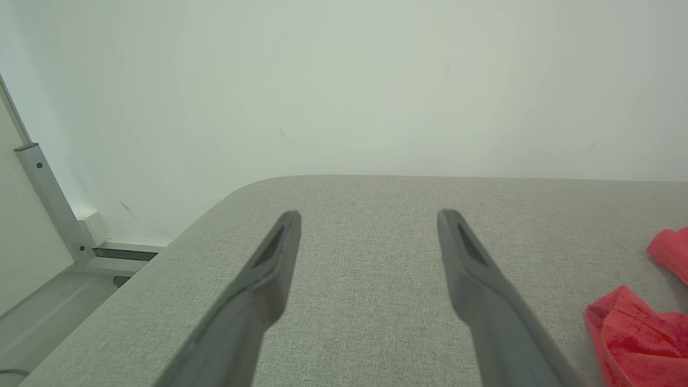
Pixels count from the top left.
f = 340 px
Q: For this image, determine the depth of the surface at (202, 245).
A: Looks like 40.5 centimeters.
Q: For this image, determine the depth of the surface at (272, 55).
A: Looks like 66.3 centimeters.
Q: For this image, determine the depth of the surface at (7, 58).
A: Looks like 72.6 centimeters.
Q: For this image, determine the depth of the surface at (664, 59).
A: Looks like 51.4 centimeters.
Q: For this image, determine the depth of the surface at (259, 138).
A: Looks like 73.8 centimeters.
